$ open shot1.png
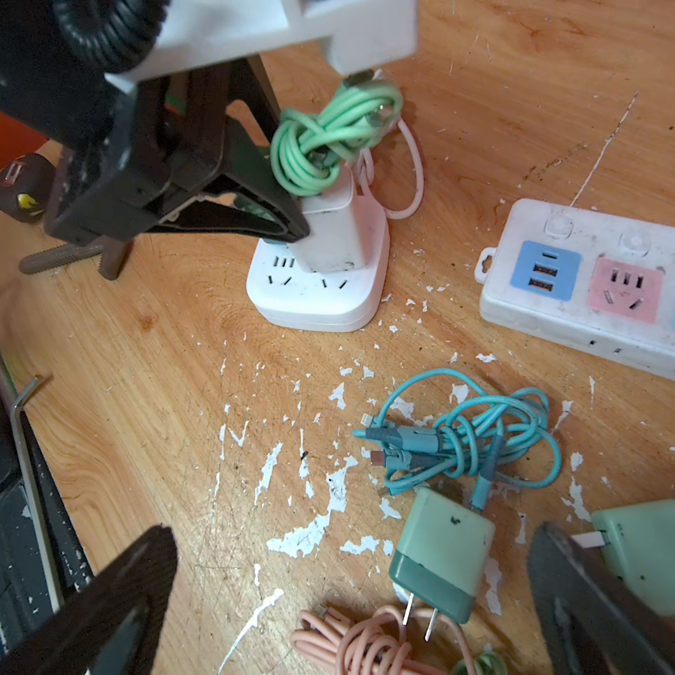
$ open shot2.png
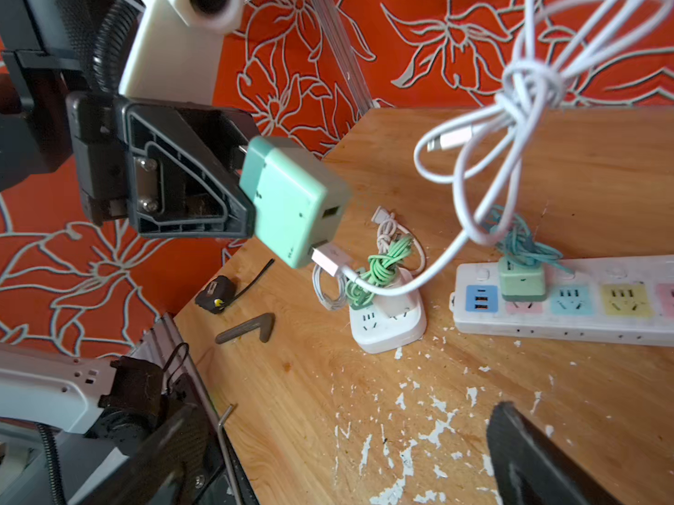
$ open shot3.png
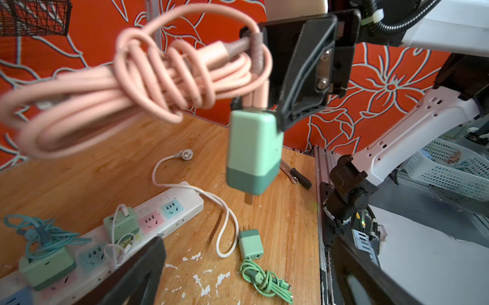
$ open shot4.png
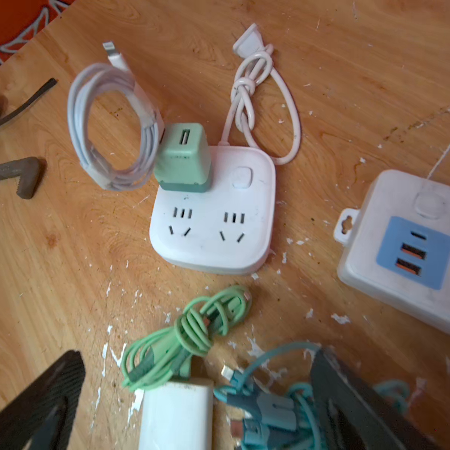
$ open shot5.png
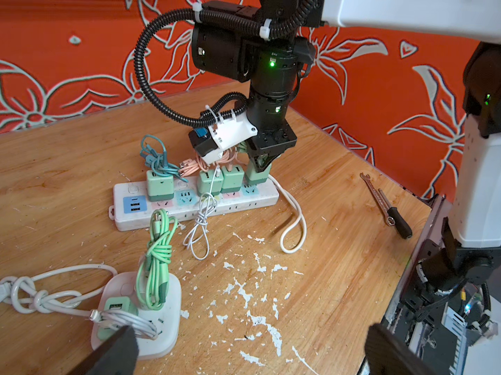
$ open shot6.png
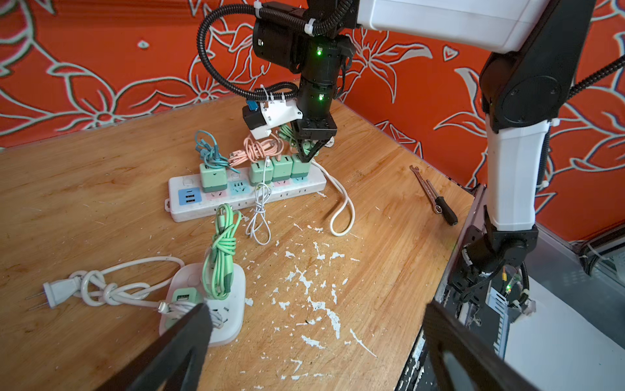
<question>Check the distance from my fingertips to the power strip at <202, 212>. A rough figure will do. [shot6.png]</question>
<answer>36 centimetres.</answer>
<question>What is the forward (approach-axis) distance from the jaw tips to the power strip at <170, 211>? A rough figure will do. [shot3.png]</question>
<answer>That'd be 20 centimetres.</answer>
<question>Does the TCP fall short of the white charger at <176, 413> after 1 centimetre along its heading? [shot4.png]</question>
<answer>yes</answer>
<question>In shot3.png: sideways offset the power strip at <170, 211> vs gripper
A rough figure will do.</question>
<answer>16 centimetres left, more or less.</answer>
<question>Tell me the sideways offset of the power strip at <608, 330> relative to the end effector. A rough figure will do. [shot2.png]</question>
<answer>Around 25 centimetres right.</answer>
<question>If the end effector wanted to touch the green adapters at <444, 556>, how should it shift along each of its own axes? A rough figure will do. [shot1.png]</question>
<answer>It needs 5 centimetres right, 9 centimetres down and 6 centimetres forward.</answer>
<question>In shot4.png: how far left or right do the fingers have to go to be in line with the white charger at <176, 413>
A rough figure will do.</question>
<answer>That's 1 centimetre left.</answer>
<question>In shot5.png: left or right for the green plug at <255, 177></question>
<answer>Should be right.</answer>
